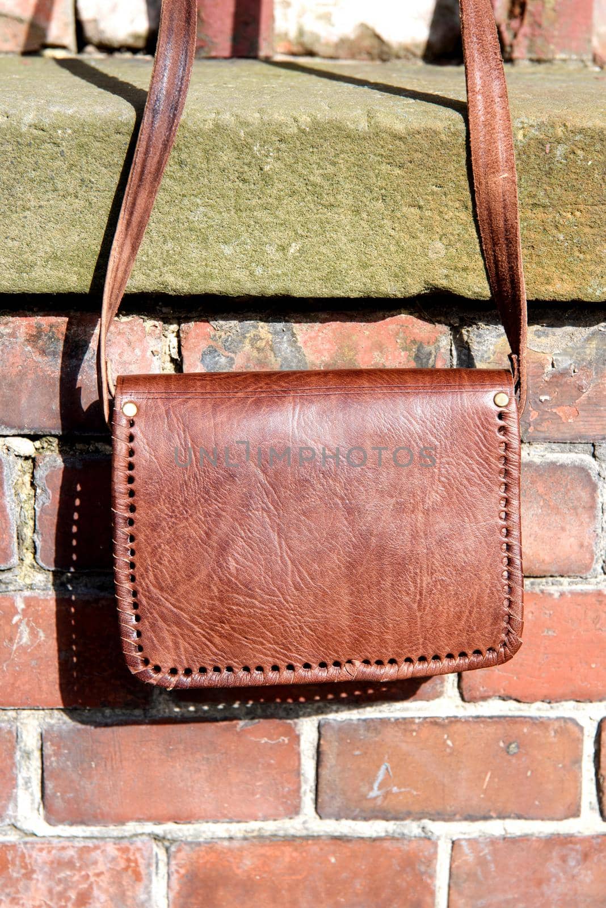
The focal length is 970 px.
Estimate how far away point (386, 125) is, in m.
0.726
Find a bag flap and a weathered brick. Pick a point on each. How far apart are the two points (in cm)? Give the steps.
Bag flap: at (316, 526), depth ~ 72.0 cm
Weathered brick: at (315, 343), depth ~ 79.0 cm
Difference in the image plane ~ 14.3 cm
Depth difference = 79.0 - 72.0 = 7.0 cm
Total distance = sqrt(difference in the image plane**2 + depth difference**2) = sqrt(14.3**2 + 7.0**2) = 15.9 cm
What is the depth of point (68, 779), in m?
0.824
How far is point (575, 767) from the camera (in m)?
0.837
